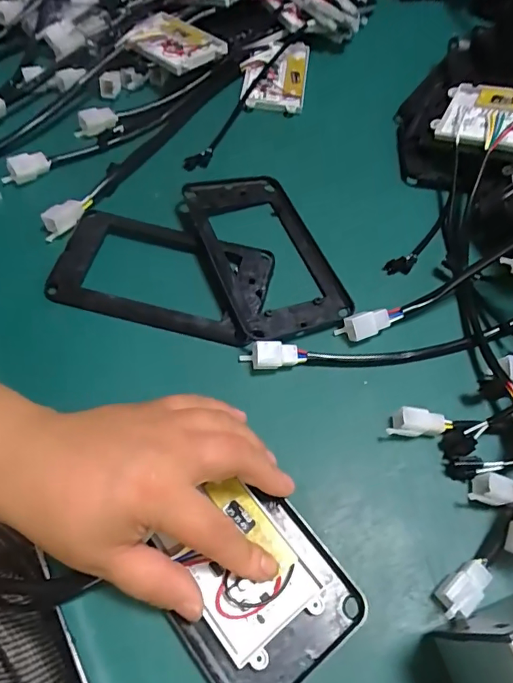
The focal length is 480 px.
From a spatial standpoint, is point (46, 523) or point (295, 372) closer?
point (46, 523)

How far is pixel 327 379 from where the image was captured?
1.083 feet

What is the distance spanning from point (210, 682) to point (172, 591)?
5.1 centimetres

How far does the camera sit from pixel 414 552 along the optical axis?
0.273m

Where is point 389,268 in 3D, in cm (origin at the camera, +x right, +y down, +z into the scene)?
(10.6, -5.7, 38.4)

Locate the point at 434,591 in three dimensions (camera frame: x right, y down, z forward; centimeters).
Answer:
(10.0, 14.1, 26.1)

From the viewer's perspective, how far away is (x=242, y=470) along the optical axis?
0.823 ft

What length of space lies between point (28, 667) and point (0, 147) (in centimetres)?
40.0

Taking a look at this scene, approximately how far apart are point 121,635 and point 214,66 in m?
0.487

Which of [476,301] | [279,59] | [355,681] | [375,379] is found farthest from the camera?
[279,59]

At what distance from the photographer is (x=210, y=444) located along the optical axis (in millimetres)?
250

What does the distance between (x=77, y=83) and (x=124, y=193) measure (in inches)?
5.81

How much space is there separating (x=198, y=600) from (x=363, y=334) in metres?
0.206

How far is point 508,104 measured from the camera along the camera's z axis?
432mm

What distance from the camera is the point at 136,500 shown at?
219mm

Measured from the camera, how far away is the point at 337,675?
0.777 ft

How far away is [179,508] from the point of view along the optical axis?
227 mm

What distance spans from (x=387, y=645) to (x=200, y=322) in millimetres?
227

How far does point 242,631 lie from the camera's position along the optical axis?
24.0 centimetres

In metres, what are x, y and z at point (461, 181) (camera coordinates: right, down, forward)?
(0.176, -0.136, 0.420)

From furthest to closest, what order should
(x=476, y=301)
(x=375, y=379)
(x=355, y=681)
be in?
1. (x=476, y=301)
2. (x=375, y=379)
3. (x=355, y=681)

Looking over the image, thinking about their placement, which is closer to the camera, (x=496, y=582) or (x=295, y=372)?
(x=496, y=582)
